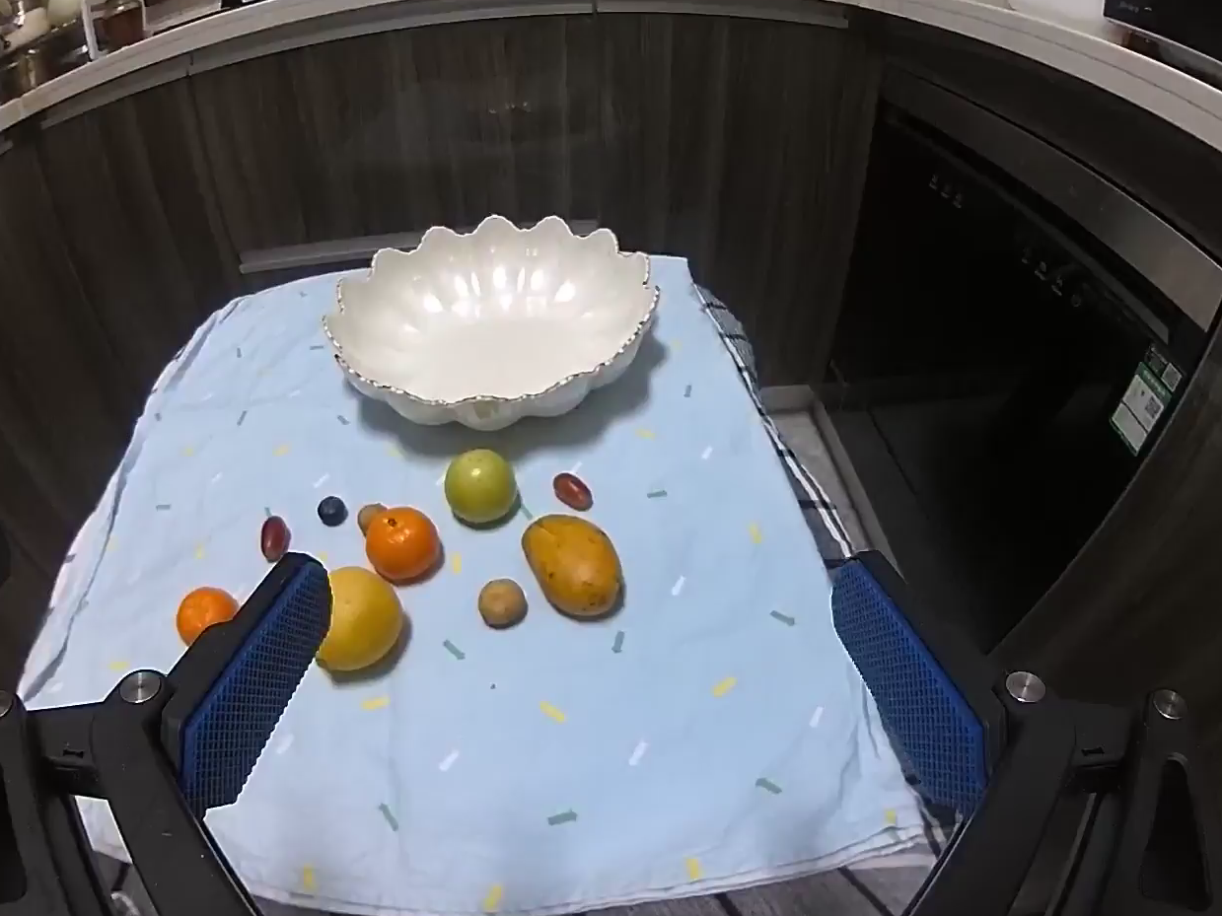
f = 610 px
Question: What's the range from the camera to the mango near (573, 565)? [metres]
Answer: Approx. 0.334m

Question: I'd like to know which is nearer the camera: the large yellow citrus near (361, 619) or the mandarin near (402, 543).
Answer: The large yellow citrus

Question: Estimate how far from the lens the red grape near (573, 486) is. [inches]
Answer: Approx. 16.1in

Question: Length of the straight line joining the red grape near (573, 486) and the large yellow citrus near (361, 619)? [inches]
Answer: Approx. 6.7in

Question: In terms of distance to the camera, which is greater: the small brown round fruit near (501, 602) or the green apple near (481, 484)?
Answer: The green apple

